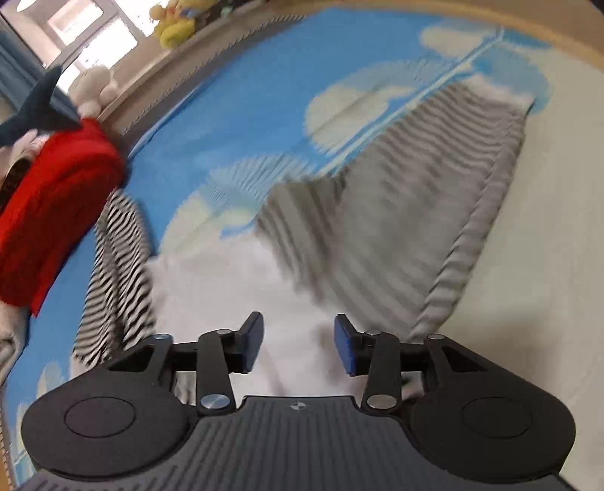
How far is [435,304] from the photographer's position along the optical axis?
205 millimetres

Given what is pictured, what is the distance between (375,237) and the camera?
0.818ft

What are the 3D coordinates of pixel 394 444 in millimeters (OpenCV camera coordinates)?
(18, 37, 43)

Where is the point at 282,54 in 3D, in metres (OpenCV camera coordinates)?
(-0.042, -0.505, 0.595)

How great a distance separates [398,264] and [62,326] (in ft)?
2.274

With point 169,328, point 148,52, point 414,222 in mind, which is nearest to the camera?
point 414,222

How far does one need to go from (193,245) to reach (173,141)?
37.7cm

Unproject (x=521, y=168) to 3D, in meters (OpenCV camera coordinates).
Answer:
(0.231, -0.088, 0.218)

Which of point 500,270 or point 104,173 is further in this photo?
point 104,173

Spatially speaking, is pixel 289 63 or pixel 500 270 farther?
pixel 289 63

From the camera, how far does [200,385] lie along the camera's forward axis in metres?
0.063

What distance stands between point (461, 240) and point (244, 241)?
0.763ft

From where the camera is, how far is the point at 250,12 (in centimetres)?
84.7

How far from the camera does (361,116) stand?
35.2cm

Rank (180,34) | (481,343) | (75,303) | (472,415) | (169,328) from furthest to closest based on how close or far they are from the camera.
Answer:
(180,34) → (75,303) → (169,328) → (481,343) → (472,415)

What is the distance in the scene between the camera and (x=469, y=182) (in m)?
0.240

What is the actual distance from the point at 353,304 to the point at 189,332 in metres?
0.186

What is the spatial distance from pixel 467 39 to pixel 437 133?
0.322 metres

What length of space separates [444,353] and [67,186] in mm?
764

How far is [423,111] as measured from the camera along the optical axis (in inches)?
11.97

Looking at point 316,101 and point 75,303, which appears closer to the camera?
point 316,101

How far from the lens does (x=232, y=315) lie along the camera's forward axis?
0.283m

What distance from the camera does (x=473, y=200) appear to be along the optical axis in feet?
0.752
